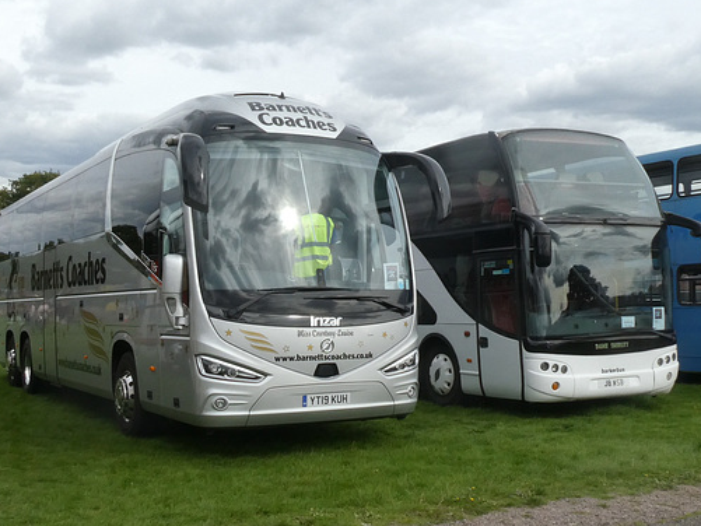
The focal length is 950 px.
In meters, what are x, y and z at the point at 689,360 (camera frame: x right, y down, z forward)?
(5.64, 1.62, 15.76)

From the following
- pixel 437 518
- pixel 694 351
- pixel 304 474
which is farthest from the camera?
pixel 694 351

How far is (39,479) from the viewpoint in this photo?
27.7 ft

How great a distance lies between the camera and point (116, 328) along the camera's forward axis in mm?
11089

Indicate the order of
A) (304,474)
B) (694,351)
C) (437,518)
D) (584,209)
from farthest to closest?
(694,351), (584,209), (304,474), (437,518)

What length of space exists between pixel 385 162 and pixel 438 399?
4.46 meters

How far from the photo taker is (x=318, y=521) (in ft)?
21.9

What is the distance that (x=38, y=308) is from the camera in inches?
592

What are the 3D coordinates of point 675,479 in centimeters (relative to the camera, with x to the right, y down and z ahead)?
(276, 184, 805)

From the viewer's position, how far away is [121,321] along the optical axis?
35.9ft

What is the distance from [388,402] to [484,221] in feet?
12.2

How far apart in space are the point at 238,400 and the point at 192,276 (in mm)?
1256

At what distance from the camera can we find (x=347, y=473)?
8.42 meters

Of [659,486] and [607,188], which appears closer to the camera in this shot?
[659,486]

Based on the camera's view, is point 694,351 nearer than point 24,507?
No

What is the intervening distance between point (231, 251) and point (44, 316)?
22.2 ft

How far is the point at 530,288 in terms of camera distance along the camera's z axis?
38.4 ft

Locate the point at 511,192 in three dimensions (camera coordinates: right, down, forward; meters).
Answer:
(2.02, -0.89, 11.89)

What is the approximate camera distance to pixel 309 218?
941 cm

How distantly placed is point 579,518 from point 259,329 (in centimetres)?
355

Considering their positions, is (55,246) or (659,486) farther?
(55,246)

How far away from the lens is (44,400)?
49.5 ft

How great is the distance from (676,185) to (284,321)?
9.20 metres
